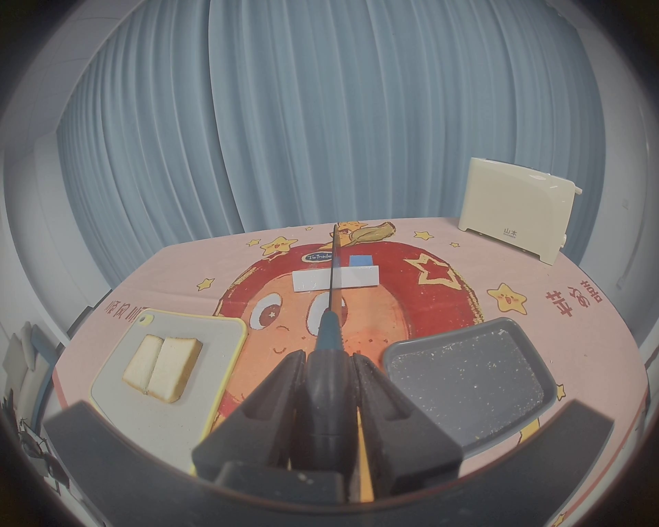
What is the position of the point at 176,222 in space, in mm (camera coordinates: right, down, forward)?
(-1118, -301, 1036)

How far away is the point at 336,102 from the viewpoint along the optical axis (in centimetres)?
62.2

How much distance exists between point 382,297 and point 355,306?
3.7 cm

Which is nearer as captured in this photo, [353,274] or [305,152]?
[353,274]

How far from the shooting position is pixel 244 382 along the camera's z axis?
0.143m

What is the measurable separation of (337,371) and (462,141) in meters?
1.088

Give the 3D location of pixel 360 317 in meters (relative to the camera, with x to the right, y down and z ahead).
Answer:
(0.035, 0.060, 0.197)

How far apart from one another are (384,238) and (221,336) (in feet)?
1.053

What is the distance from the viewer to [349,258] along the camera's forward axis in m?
0.303

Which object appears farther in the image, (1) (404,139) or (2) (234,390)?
(1) (404,139)

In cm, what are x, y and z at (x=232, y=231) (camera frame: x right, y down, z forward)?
(-58.5, -19.5, 99.2)

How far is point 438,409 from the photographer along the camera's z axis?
0.331 feet

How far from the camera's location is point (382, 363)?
144 mm

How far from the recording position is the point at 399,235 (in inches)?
13.89

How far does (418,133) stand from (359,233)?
717mm

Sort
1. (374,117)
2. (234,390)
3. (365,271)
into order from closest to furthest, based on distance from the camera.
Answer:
(234,390) → (365,271) → (374,117)

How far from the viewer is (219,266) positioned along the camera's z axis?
340mm

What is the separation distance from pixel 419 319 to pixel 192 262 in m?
0.480

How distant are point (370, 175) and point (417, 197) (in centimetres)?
27.7

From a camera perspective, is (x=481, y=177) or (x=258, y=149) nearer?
(x=481, y=177)

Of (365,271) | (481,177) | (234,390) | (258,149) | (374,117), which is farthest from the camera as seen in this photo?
(258,149)

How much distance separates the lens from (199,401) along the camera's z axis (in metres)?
0.119

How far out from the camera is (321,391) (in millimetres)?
60
